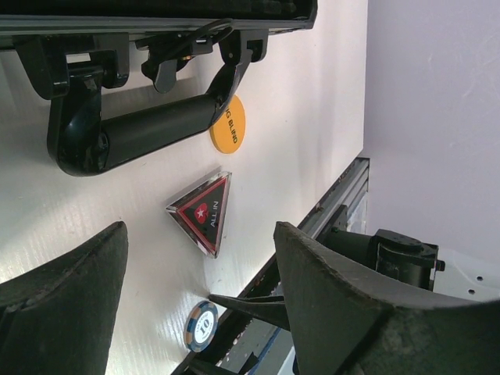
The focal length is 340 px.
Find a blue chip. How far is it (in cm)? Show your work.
Location: (201, 324)
Endpoints: (191, 351), (210, 302)
Apparent span = √((210 − 191)² + (351 − 302)²) = 53 px
Real span ≈ 4.0 cm
Depth = focal length × real span / apparent span = 340 × 4.0 / 53 = 25.7 cm
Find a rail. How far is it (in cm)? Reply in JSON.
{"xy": [333, 207], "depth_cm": 54.8}
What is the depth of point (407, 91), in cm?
65.1
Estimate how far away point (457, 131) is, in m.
0.628
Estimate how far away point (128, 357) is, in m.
0.211
